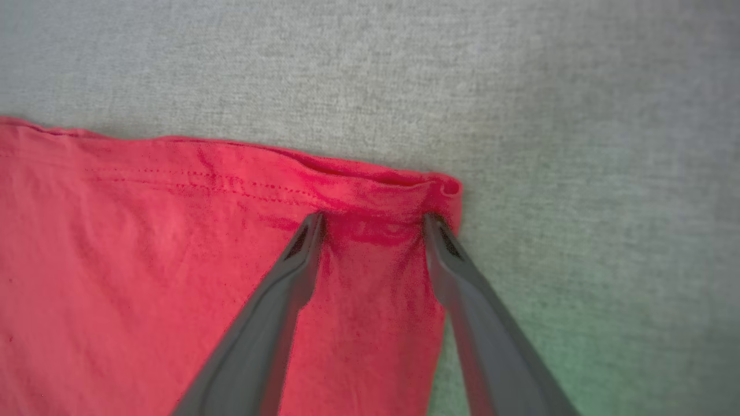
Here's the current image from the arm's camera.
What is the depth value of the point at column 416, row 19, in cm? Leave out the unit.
9.9
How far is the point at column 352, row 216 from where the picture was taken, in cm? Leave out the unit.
9.8
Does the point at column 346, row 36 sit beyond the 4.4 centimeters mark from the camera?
Yes.
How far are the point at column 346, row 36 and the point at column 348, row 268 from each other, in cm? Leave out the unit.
8.6
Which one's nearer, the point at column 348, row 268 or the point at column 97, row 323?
point at column 348, row 268
